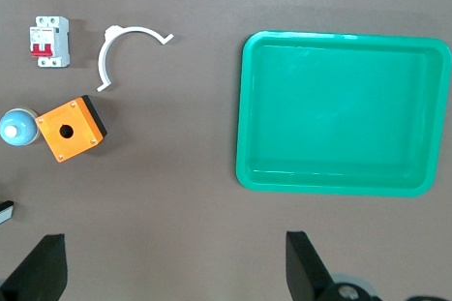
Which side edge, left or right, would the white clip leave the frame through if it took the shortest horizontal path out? Left.
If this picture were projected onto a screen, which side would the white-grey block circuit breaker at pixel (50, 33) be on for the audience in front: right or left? Left.
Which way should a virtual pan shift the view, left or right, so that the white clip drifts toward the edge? Right.
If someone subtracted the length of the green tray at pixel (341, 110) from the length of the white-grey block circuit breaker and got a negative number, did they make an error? No.
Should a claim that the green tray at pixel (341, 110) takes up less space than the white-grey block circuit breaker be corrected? Yes.
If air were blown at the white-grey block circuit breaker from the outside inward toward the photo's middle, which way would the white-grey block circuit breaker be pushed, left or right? Right.
